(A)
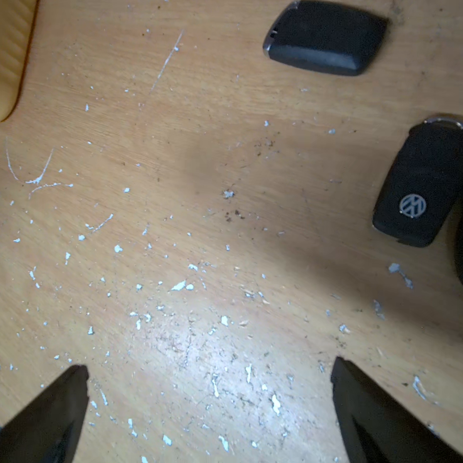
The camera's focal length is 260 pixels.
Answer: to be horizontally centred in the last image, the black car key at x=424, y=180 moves left.
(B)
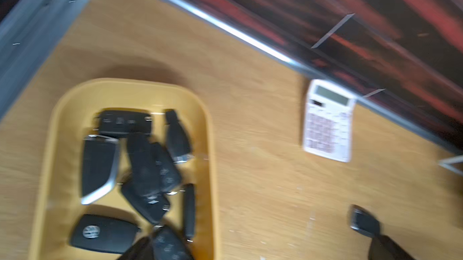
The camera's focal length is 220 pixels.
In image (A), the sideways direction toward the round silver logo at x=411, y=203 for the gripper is right.
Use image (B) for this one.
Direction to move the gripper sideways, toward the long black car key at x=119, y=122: left.
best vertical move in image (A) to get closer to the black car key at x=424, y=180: up
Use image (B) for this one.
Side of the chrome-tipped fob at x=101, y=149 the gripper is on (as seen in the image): right
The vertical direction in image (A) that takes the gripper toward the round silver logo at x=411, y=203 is up.
